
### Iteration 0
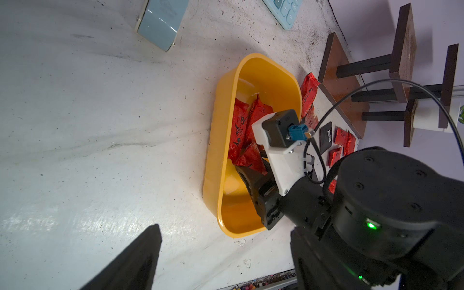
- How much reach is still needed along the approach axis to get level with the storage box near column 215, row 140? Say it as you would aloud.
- One hundred forty-four millimetres
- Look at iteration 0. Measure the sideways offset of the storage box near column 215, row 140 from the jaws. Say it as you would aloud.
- Seventeen millimetres left

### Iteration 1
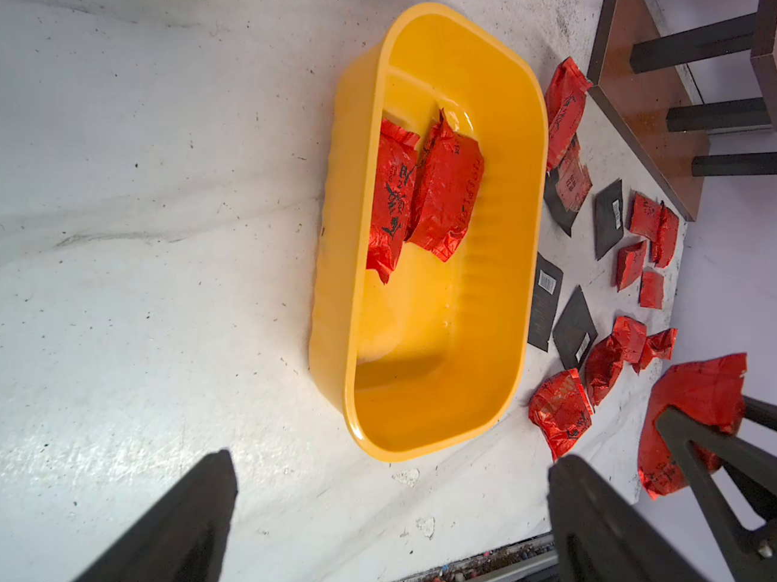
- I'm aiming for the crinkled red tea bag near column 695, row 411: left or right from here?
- Right
